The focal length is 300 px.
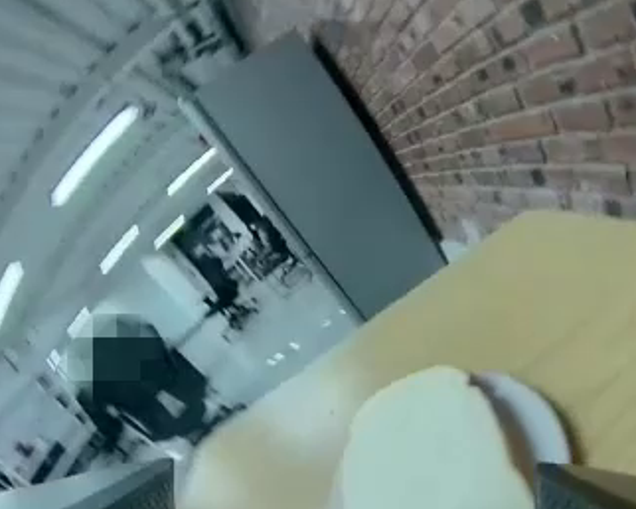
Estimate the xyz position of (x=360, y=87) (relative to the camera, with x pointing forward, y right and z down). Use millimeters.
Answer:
(1214, 161, -697)

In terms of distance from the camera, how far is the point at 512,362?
178mm

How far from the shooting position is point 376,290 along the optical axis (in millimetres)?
1456

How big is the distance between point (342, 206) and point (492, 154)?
741 mm

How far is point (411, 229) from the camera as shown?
140.6cm

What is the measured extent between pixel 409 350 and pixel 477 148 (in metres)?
0.69

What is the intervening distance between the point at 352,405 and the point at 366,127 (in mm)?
1421

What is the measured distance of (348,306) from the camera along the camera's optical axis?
1.47 meters

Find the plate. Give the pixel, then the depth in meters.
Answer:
(540, 421), 0.117 meters

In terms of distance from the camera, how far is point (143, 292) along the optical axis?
494.5 cm

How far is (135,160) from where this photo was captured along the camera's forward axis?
14.248ft

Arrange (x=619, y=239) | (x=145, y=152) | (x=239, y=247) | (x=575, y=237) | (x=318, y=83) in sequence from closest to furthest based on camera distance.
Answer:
(x=619, y=239) < (x=575, y=237) < (x=318, y=83) < (x=145, y=152) < (x=239, y=247)

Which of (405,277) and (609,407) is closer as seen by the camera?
(609,407)

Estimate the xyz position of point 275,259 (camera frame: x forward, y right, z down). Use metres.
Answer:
(4.942, -0.694, 0.070)

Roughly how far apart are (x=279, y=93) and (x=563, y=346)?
4.441ft

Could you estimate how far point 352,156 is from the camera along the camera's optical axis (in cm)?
132.0

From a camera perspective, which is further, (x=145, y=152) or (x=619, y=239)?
(x=145, y=152)

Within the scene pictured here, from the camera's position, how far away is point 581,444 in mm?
98

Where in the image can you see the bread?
(425, 474)
